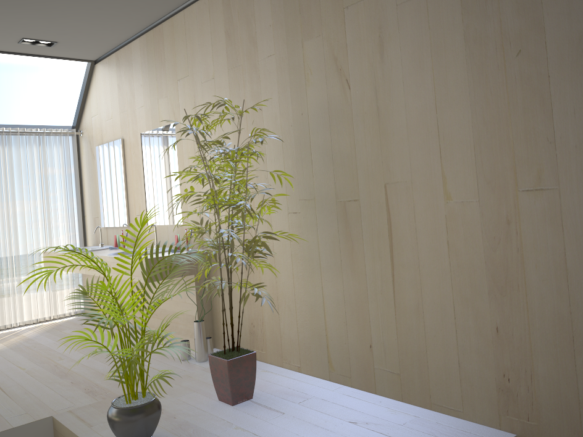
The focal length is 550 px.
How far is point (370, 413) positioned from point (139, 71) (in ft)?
12.0

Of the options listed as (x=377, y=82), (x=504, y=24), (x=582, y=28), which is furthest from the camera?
(x=377, y=82)

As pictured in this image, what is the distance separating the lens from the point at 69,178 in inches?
239

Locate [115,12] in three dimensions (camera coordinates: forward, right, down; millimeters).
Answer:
(4346, -1435, -1679)

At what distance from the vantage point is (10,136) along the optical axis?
18.6ft

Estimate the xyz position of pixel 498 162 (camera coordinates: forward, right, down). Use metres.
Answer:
(2.44, 0.92, -0.25)

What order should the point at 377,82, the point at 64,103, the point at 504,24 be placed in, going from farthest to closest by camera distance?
the point at 64,103 > the point at 377,82 > the point at 504,24

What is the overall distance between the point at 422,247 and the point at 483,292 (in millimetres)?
374

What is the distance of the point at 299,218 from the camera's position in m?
3.48

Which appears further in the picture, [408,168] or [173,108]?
[173,108]

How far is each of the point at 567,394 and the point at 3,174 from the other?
5469mm

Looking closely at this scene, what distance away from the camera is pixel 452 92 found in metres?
2.58

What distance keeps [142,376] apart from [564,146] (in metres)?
2.20

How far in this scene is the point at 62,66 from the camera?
15.3 metres

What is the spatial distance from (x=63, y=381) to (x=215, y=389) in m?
1.29

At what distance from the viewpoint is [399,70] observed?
2793 millimetres

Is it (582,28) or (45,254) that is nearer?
(582,28)

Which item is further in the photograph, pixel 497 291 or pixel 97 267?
pixel 97 267

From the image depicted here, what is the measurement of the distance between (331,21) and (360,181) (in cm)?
95

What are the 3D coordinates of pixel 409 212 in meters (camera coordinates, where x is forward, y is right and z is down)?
(2.83, 0.61, -0.03)

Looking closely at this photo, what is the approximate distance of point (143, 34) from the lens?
4.86 meters

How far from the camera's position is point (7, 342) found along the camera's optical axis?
515cm

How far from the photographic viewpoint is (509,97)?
2369mm
